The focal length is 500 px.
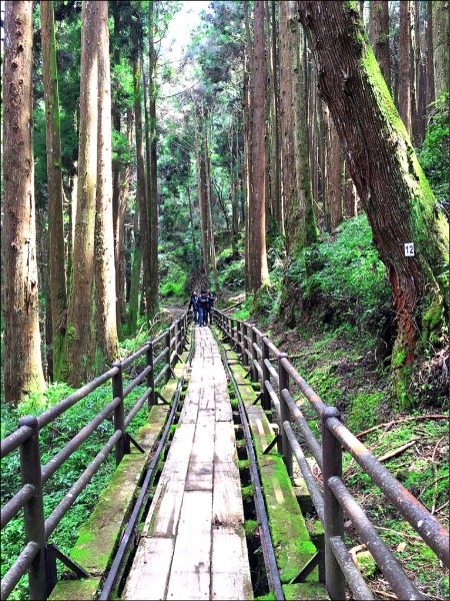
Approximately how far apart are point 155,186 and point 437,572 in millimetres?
23290

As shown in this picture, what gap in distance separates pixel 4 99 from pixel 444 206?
7476 millimetres

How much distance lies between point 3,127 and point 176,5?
876 inches

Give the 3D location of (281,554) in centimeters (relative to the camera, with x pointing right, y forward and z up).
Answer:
(36, 314, -160)

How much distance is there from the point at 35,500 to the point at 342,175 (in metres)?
18.8

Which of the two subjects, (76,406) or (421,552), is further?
(76,406)

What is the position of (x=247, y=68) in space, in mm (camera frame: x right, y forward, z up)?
(1310, 28906, 13479)

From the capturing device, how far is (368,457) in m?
2.08

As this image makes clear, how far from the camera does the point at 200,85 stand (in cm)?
3853

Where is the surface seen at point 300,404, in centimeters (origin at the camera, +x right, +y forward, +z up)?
(118, 774, -161)

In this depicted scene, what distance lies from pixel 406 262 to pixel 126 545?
3765mm

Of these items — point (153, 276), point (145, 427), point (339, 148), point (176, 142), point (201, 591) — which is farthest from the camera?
point (176, 142)

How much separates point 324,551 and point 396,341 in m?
3.11

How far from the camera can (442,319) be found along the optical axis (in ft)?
16.0

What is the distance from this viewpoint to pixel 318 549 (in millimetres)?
3076

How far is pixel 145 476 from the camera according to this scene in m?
4.68

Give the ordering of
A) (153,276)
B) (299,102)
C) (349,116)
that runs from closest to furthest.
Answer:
(349,116) < (299,102) < (153,276)

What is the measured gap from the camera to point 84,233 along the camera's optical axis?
10281mm

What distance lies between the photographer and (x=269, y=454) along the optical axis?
4945 millimetres

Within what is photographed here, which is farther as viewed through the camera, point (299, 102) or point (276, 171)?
point (276, 171)

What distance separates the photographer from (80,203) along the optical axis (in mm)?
10305

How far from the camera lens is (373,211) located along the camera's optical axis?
5273 millimetres

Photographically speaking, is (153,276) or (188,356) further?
(153,276)
